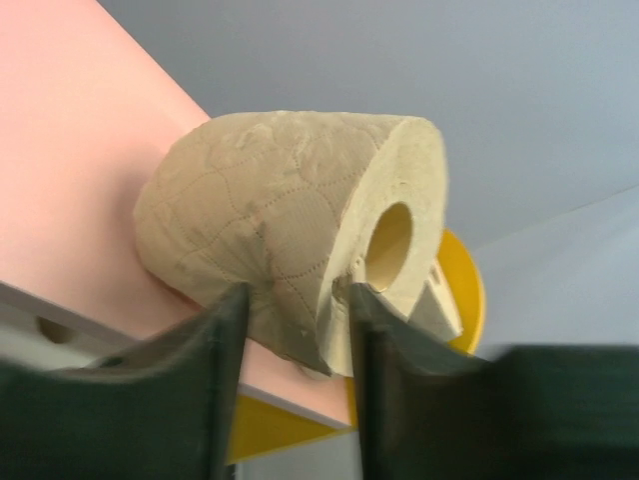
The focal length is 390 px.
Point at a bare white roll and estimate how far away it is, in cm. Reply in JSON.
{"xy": [274, 200], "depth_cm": 13.5}
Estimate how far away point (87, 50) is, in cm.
21.6
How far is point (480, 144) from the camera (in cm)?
60.8
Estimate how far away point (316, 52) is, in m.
0.49
